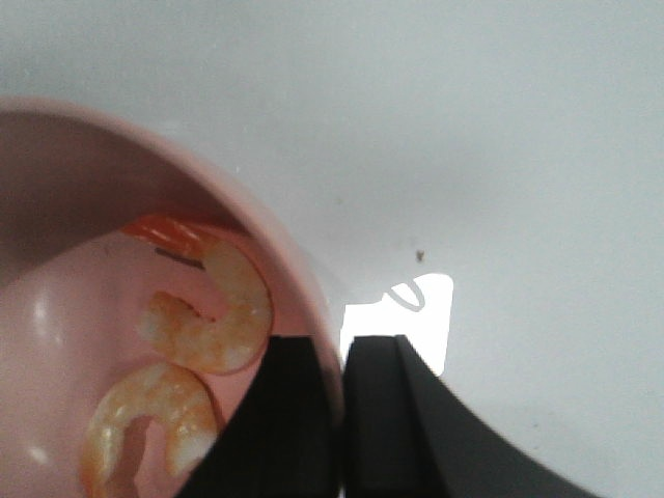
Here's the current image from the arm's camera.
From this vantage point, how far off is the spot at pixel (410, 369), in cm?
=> ~9.2 cm
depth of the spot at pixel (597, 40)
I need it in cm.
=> ~16.9 cm
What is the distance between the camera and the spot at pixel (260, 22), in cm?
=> ~16.4 cm
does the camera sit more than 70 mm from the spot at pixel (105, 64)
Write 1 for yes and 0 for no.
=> 1
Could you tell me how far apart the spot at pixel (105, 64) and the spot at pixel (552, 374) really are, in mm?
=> ~189 mm
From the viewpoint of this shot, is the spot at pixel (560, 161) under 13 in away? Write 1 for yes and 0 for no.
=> 1
